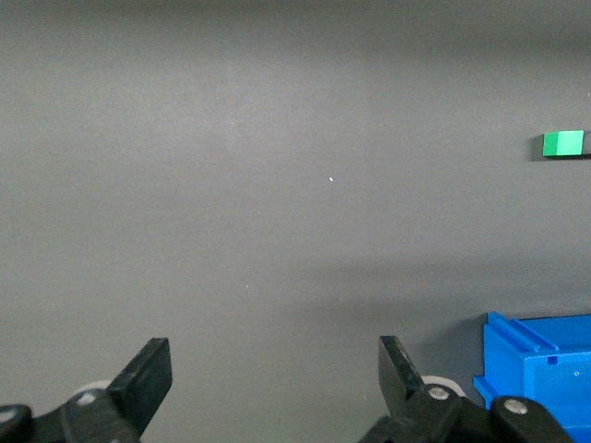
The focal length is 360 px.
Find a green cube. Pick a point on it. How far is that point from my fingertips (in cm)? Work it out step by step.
Where the fingertips would meet: at (275, 360), depth ~ 16.4 cm
Green cube: at (563, 142), depth ~ 53.0 cm
Ahead = object depth - fingertip depth = 53.0 - 16.4 = 36.6 cm
Right of the fingertips ~ 40.7 cm
Down from the fingertips ~ -18.6 cm
Straight-line distance = sqrt(ahead**2 + right**2 + down**2) = sqrt(36.6**2 + 40.7**2 + (-18.6)**2) = 57.8 cm
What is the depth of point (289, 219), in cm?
58.2
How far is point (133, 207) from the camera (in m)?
0.58
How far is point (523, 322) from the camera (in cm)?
57.8
